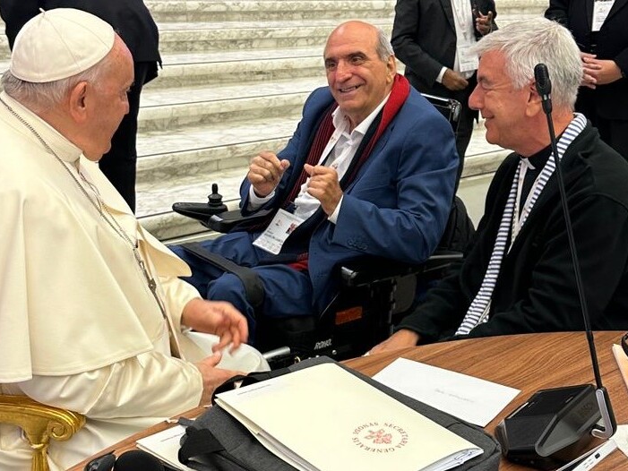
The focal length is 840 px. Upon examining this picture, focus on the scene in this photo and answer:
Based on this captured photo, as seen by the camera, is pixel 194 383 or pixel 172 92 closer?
pixel 194 383

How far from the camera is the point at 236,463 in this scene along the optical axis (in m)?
1.15

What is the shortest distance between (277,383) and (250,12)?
18.4 ft

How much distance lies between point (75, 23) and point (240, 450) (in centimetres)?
109

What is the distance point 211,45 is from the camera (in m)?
6.12

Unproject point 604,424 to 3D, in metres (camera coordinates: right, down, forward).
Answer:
(0.46, 0.30, 1.34)

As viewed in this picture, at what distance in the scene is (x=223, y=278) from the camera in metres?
2.70

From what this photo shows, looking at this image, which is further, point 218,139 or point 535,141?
point 218,139

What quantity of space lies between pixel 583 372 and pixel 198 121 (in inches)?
161

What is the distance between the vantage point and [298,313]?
8.90 ft

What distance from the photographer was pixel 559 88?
2.16 metres

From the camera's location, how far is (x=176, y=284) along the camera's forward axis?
7.50 ft

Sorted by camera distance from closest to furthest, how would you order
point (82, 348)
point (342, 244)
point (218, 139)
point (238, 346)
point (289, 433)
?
1. point (289, 433)
2. point (82, 348)
3. point (238, 346)
4. point (342, 244)
5. point (218, 139)

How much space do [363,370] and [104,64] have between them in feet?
2.81

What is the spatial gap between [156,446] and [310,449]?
0.27 m

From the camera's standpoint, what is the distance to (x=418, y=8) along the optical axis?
14.9 feet

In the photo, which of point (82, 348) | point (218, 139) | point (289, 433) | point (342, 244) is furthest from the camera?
point (218, 139)

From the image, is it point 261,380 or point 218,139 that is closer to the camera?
point 261,380

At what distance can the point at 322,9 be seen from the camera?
7.07 meters

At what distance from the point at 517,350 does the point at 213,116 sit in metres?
4.00

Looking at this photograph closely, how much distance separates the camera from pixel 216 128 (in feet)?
17.9

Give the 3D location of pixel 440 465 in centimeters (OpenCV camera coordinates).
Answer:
(17, 31, 115)

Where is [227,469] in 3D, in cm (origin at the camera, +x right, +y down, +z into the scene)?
(-12, 32, 115)
